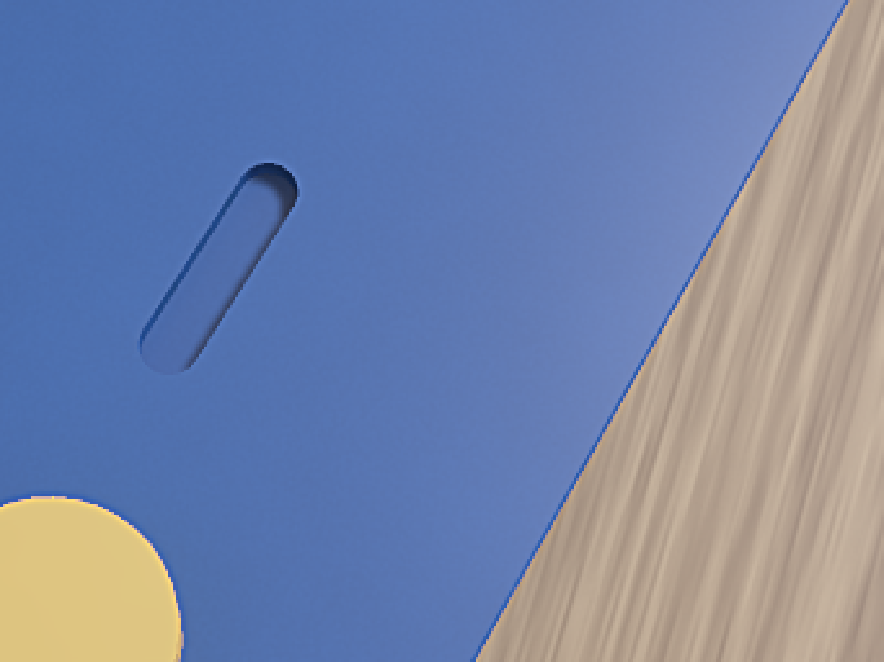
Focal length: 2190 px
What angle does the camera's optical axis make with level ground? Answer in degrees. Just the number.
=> 73
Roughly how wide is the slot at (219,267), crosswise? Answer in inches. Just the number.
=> 0.3
